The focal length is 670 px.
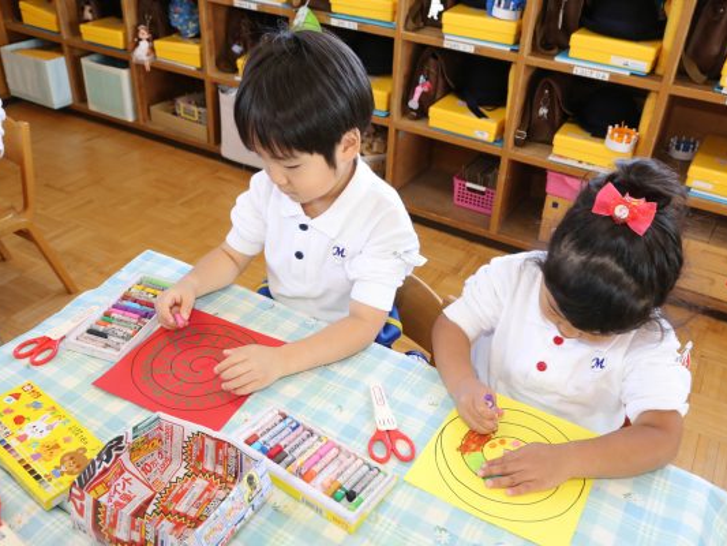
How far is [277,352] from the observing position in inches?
39.6

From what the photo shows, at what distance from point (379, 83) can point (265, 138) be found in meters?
1.70

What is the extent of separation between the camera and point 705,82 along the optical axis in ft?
6.72

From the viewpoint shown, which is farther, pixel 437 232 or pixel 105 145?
pixel 105 145

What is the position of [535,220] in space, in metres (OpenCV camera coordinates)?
(0.68, -0.21, 2.64)

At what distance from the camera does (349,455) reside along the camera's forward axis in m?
0.86

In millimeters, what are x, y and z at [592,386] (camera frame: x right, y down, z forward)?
(367, 182, 1067)

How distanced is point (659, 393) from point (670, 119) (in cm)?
174

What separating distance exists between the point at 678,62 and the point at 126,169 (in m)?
2.34

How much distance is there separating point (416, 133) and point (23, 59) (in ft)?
7.27

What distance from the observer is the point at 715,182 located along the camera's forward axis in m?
2.07

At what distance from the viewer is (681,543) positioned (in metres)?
0.78

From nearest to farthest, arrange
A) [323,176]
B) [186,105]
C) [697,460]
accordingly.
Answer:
[323,176] < [697,460] < [186,105]

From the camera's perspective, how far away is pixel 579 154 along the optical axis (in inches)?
88.0

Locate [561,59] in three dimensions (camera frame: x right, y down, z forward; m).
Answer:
(0.64, -0.69, 2.15)

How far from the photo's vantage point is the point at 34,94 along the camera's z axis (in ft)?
11.7

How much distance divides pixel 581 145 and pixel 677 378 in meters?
1.41

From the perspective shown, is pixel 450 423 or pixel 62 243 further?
pixel 62 243

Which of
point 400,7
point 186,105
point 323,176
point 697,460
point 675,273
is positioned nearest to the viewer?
point 675,273

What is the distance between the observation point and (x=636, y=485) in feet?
2.80

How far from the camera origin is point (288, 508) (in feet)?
2.63

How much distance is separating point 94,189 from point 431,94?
5.00 feet

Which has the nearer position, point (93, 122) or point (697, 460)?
point (697, 460)
